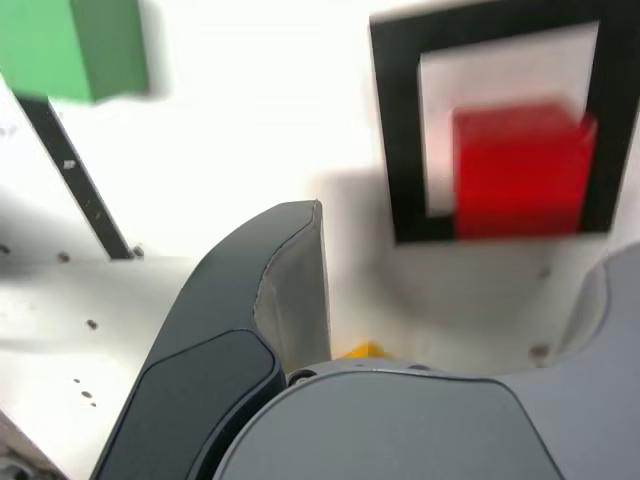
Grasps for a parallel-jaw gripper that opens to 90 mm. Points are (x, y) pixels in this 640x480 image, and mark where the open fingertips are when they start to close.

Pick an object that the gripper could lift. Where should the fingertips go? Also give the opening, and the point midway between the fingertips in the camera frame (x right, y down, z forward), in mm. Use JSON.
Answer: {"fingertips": [[424, 167], [594, 151]], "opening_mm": 64, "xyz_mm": [77, -33, 159]}

